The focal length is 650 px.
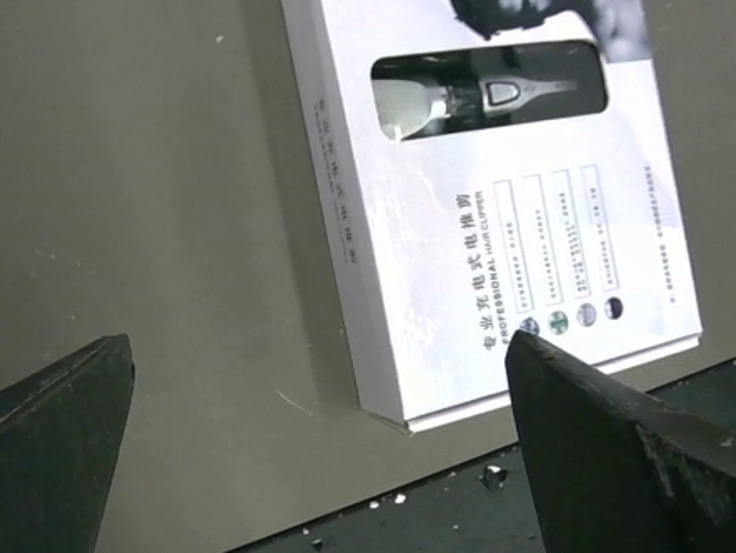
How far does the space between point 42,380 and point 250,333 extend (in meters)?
0.263

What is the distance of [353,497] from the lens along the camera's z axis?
39.0cm

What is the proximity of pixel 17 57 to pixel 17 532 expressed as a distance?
0.310 m

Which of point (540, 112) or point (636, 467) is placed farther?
point (540, 112)

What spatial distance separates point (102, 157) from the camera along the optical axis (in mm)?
340

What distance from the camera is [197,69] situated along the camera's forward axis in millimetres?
361

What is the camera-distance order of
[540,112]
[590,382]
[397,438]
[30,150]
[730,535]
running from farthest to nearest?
[397,438] > [540,112] > [30,150] > [590,382] > [730,535]

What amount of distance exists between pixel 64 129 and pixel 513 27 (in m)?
0.254

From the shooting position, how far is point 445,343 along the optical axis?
343mm

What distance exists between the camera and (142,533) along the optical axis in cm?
34.3

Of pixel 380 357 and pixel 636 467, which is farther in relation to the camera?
pixel 380 357

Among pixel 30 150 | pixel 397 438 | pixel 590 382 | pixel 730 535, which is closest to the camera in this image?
pixel 730 535

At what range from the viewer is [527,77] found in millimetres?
372

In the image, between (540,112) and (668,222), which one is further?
(668,222)

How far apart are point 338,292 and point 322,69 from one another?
128 millimetres

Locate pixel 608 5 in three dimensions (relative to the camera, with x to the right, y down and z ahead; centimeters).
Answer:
(14.3, -16.1, 39.6)

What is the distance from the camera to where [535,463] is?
0.132 metres

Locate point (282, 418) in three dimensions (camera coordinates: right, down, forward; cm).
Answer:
(-5.0, 8.2, 37.5)

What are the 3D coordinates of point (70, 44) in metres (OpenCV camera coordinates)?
(-0.160, -0.125, 0.335)

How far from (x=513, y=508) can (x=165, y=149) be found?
1.021 feet

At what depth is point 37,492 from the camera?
3.78 inches

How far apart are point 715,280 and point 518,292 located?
8.99 inches

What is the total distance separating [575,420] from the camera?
0.368 ft
